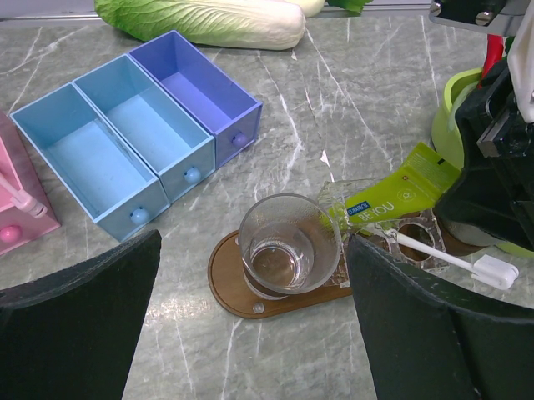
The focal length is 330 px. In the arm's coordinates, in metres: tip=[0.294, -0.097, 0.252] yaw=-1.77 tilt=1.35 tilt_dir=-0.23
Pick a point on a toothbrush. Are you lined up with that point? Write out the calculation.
Toothbrush: at (22, 200)
Going straight down, the gripper lands at: (234, 310)
Gap right in the picture ≈ -0.203 m
Gap up in the picture ≈ 0.082 m
Picture right, in the arm's axes = (cos(yaw), sin(yaw)) = (cos(-1.77), sin(-1.77)) = (-0.198, -0.980)
Picture up, in the arm's axes = (-sin(yaw), cos(yaw)) = (0.980, -0.198)
Move = gap right × picture right + gap up × picture up = -0.203 × (-0.198, -0.980) + 0.082 × (0.980, -0.198) = (0.121, 0.183) m
Target = tip + move = (0.294, -0.097) + (0.121, 0.183) = (0.415, 0.086) m
Length of the move = √(0.121² + 0.183²) = 0.219 m
Lined up (within 0.02 m)? 0.219 ≥ 0.02, so no
